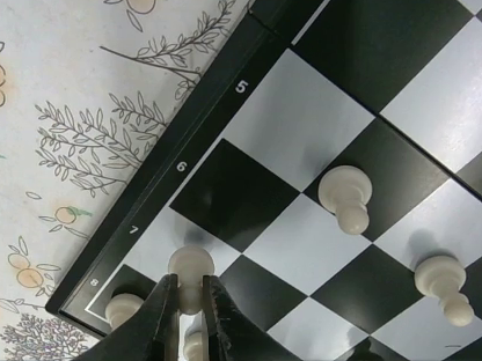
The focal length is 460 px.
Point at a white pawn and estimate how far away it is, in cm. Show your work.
Pixel: (439, 274)
Endpoints: (424, 261), (473, 312)
Apparent size = √((473 - 424)² + (312 - 261)²) = 71 px
Real size ≈ 2.2 cm
Depth = focal length × real size / apparent size = 460 × 2.2 / 71 = 14.3 cm
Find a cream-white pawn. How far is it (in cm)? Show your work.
Pixel: (190, 263)
Endpoints: (191, 245), (191, 314)
Apparent size = 314 - 245 = 69 px
Real size ≈ 2.4 cm
Depth = focal length × real size / apparent size = 460 × 2.4 / 69 = 16.0 cm
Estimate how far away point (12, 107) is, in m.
0.160
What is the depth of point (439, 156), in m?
0.134
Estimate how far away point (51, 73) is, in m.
0.151
